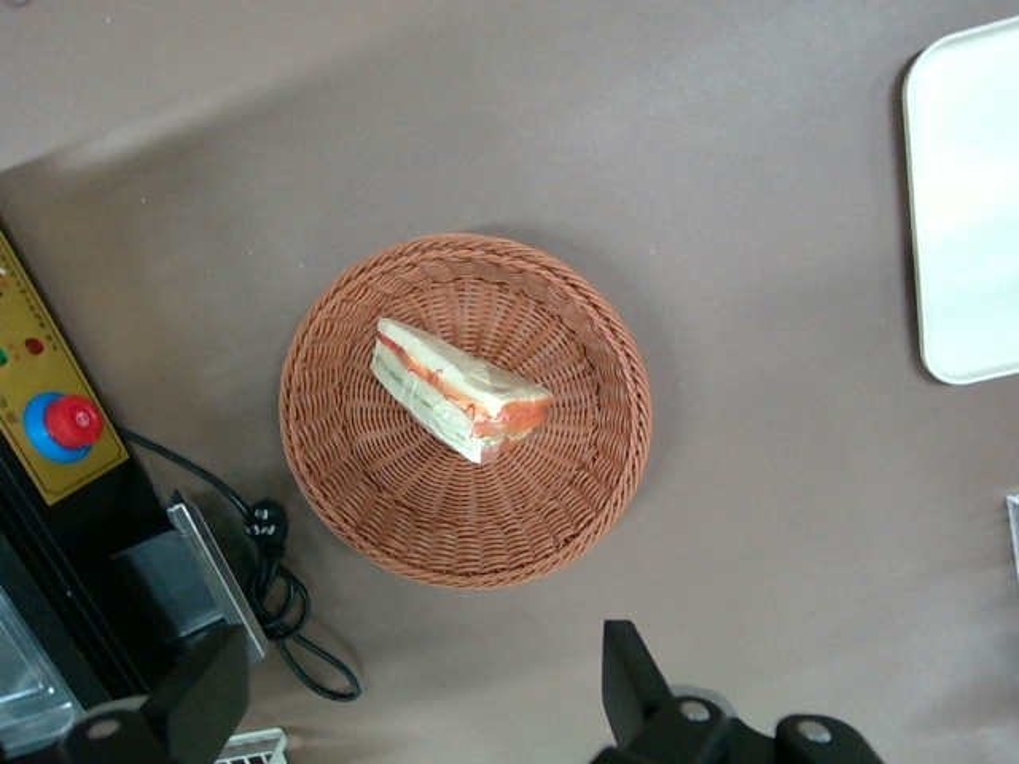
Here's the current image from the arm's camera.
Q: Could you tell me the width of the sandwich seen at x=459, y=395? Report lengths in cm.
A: 6.8 centimeters
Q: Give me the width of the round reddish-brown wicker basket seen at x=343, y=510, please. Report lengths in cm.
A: 28.8 centimeters
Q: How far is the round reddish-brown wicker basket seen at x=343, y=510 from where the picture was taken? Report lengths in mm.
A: 507 millimeters
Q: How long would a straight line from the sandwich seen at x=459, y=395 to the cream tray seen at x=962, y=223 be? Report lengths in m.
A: 0.414 meters
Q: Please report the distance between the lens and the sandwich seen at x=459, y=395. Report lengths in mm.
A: 450 millimeters
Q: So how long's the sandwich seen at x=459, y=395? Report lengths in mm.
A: 140 millimeters
